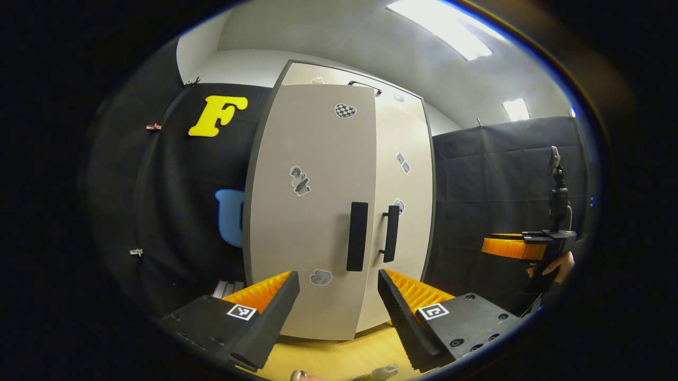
Of the two, the surface at x=204, y=207 and the surface at x=447, y=242, the farther is the surface at x=447, y=242.
In terms of distance to the camera, between the surface at x=230, y=301 and the surface at x=458, y=136 the larger belongs to the surface at x=458, y=136.
As far as I can tell, the surface at x=474, y=181 is 97 cm from the camera.
Of the surface at x=454, y=148 and the surface at x=199, y=245, the more distant from the viewpoint is the surface at x=454, y=148.
